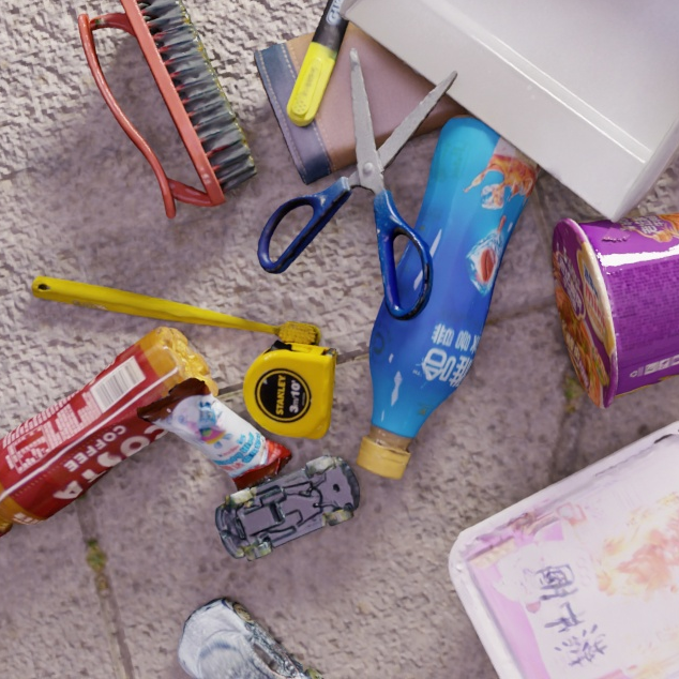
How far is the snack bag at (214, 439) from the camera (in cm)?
59.0
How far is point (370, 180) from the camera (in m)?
0.574
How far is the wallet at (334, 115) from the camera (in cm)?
62.3
